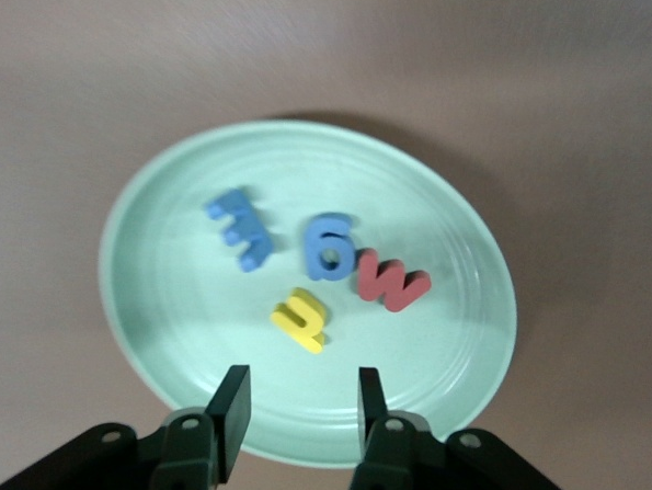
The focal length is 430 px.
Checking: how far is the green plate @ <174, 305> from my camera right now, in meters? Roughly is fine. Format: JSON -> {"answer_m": 0.24}
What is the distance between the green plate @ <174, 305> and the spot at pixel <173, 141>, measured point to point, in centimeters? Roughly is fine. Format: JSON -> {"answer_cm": 9}
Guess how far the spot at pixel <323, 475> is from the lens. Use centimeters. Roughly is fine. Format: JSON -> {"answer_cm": 30}
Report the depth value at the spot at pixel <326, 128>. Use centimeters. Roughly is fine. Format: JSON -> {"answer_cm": 16}
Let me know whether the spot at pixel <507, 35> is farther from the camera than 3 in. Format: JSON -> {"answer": true}
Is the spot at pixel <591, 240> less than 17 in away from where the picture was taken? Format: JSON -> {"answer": true}
